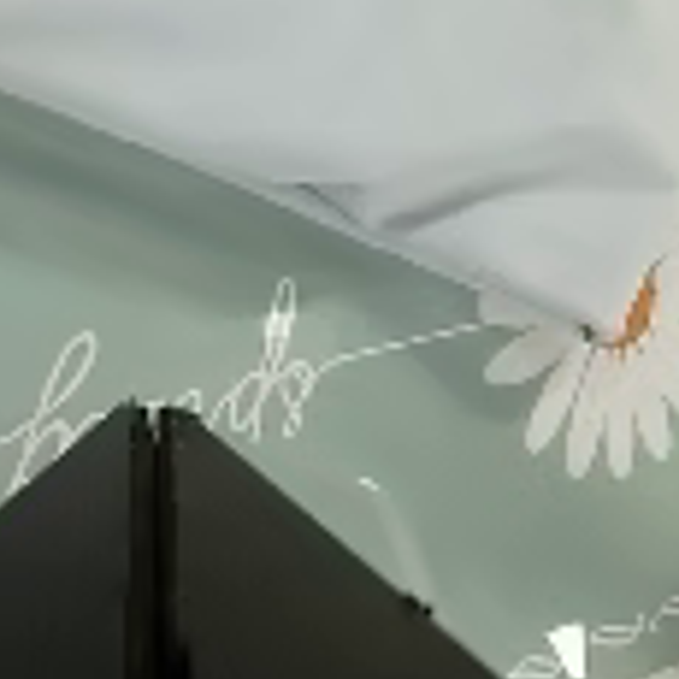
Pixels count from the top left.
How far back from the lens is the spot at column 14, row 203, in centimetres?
34.6 centimetres or so.
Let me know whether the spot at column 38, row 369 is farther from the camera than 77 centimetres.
No
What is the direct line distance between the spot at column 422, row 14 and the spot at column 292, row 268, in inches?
Close to 3.5 inches.
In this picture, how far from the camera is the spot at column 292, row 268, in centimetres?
The camera is 39.9 centimetres from the spot at column 292, row 268.
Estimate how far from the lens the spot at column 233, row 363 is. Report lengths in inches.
About 15.4 inches.
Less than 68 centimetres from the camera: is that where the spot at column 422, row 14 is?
Yes
